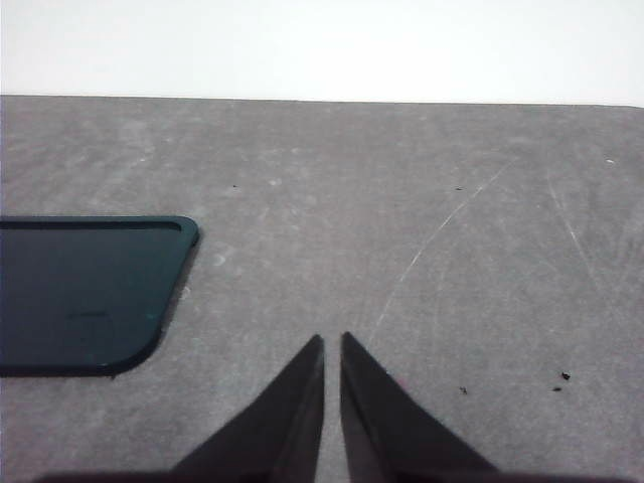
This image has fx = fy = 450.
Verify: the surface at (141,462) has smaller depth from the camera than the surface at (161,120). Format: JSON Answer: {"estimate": true}
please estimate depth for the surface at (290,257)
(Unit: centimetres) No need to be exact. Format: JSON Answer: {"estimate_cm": 35}
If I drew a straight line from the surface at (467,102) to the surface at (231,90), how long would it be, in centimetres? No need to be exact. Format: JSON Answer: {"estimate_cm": 35}
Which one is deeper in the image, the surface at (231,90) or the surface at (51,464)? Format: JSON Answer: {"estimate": "surface at (231,90)"}
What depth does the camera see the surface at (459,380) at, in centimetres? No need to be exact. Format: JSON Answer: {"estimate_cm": 26}
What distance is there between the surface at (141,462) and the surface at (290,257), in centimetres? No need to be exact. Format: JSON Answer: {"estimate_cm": 18}
